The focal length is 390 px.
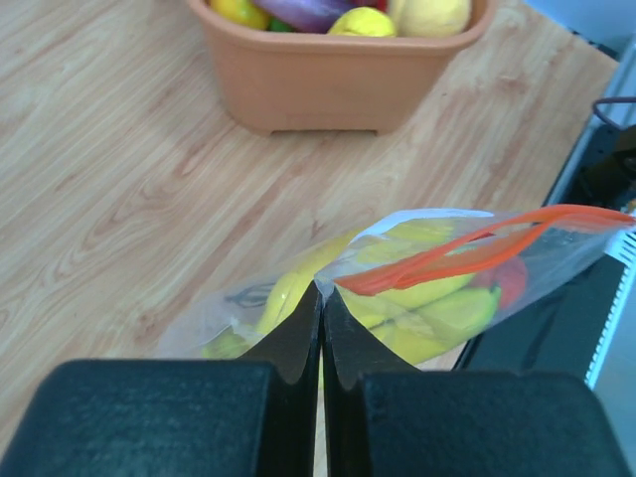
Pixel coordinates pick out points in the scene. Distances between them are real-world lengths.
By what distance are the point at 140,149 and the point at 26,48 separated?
19.1 cm

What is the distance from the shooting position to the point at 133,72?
45.7 cm

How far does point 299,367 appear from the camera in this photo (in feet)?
0.240

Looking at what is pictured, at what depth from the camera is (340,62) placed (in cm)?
32.3

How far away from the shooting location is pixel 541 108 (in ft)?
1.736

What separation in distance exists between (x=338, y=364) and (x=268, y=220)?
0.355 metres

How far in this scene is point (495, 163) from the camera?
488 mm

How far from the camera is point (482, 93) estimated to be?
1.712 feet

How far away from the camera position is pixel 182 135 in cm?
44.0

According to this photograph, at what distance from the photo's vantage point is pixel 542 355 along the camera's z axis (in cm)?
41.2

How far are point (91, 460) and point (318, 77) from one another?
35.4 cm

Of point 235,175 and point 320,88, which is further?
point 235,175

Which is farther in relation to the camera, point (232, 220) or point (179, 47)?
point (179, 47)

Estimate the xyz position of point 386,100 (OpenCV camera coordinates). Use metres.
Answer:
(0.062, -0.142, 0.392)

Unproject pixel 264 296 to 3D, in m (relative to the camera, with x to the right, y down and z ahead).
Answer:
(-0.059, 0.054, 0.383)

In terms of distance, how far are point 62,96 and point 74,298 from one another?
0.772 ft

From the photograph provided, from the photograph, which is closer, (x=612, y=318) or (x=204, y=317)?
(x=204, y=317)
